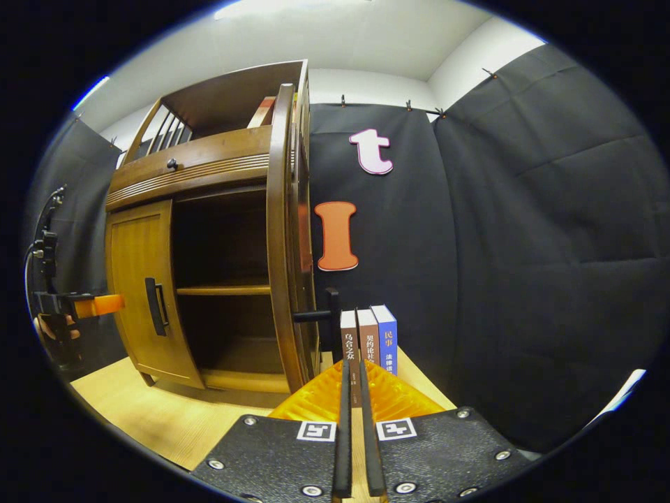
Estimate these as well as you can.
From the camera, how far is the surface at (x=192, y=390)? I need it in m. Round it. 0.46
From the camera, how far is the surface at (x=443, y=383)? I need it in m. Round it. 0.85
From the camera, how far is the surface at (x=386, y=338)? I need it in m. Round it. 0.44
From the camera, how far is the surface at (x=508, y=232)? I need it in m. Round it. 0.64
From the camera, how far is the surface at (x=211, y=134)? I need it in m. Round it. 0.83
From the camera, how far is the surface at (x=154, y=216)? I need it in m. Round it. 0.39
